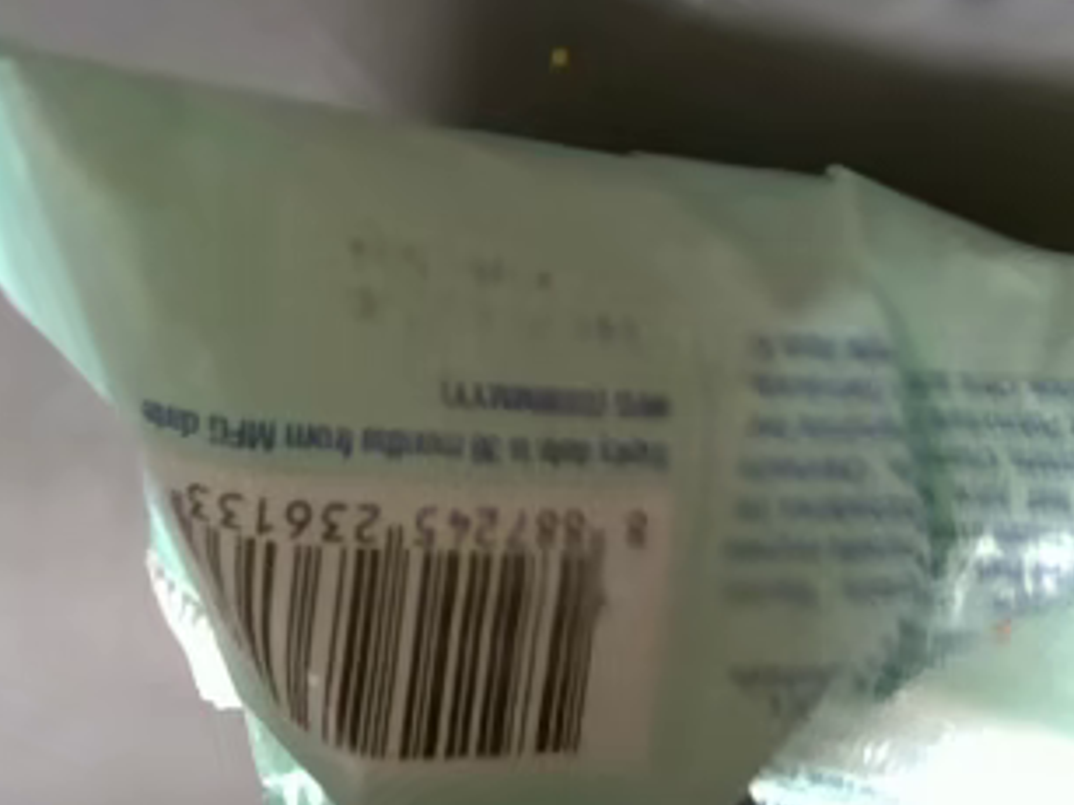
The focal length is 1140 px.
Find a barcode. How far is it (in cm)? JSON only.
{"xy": [414, 645], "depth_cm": 7.0}
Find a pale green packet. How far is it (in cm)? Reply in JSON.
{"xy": [694, 477], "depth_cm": 7.8}
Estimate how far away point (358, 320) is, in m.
0.075
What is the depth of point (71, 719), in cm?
15.8
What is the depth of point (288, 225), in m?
0.077
